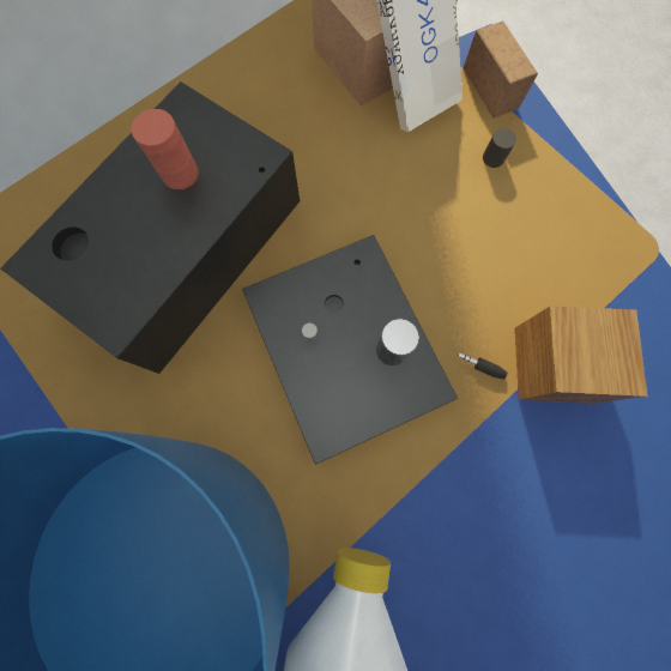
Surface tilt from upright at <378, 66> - 0°
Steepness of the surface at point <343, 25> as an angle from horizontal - 89°
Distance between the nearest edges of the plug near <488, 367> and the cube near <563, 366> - 9 mm
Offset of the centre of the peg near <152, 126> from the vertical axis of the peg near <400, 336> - 169 mm
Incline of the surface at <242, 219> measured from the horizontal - 89°
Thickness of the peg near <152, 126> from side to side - 23 mm
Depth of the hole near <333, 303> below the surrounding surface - 4 mm
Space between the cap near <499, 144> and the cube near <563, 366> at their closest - 130 mm
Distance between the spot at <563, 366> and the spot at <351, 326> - 131 mm
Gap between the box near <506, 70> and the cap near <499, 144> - 28 mm
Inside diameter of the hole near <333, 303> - 13 mm
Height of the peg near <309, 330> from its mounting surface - 11 mm
